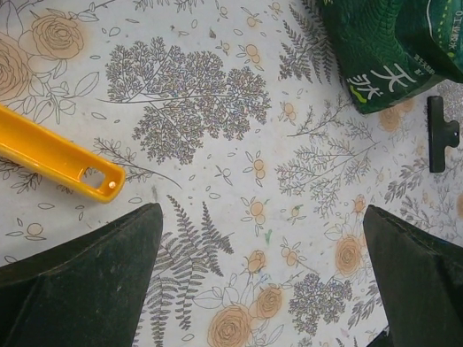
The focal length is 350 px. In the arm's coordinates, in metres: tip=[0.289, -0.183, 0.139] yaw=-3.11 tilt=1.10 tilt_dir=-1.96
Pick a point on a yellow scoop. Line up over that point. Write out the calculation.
Yellow scoop: at (19, 139)
Where the gripper would land: (160, 206)
Gap right in the picture ≈ -0.084 m
Gap up in the picture ≈ 0.038 m
Picture right, in the arm's axes = (cos(yaw), sin(yaw)) = (cos(-3.11), sin(-3.11)) = (-1.000, -0.032)
Picture up, in the arm's axes = (-sin(yaw), cos(yaw)) = (0.032, -1.000)
Move = gap right × picture right + gap up × picture up = -0.084 × (-1.000, -0.032) + 0.038 × (0.032, -1.000) = (0.085, -0.035) m
Target = tip + move = (0.289, -0.183) + (0.085, -0.035) = (0.374, -0.218) m
Length of the move = √(0.085² + (-0.035)²) = 0.092 m
Already lined up (within 0.02 m)? 0.092 ≥ 0.02, so no
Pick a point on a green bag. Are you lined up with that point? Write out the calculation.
Green bag: at (413, 21)
Where the gripper would land: (160, 206)
Gap right in the picture ≈ 0.155 m
Gap up in the picture ≈ 0.141 m
Picture right, in the arm's axes = (cos(yaw), sin(yaw)) = (cos(-3.11), sin(-3.11)) = (-1.000, -0.032)
Picture up, in the arm's axes = (-sin(yaw), cos(yaw)) = (0.032, -1.000)
Move = gap right × picture right + gap up × picture up = 0.155 × (-1.000, -0.032) + 0.141 × (0.032, -1.000) = (-0.150, -0.146) m
Target = tip + move = (0.289, -0.183) + (-0.150, -0.146) = (0.139, -0.329) m
Length of the move = √((-0.150)² + (-0.146)²) = 0.209 m
Lined up (within 0.02 m)? 0.209 ≥ 0.02, so no
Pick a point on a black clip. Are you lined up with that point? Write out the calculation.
Black clip: at (443, 133)
Where the gripper would land: (160, 206)
Gap right in the picture ≈ 0.375 m
Gap up in the picture ≈ 0.092 m
Picture right, in the arm's axes = (cos(yaw), sin(yaw)) = (cos(-3.11), sin(-3.11)) = (-1.000, -0.032)
Picture up, in the arm's axes = (-sin(yaw), cos(yaw)) = (0.032, -1.000)
Move = gap right × picture right + gap up × picture up = 0.375 × (-1.000, -0.032) + 0.092 × (0.032, -1.000) = (-0.372, -0.104) m
Target = tip + move = (0.289, -0.183) + (-0.372, -0.104) = (-0.083, -0.287) m
Length of the move = √((-0.372)² + (-0.104)²) = 0.386 m
Lined up (within 0.02 m)? 0.386 ≥ 0.02, so no
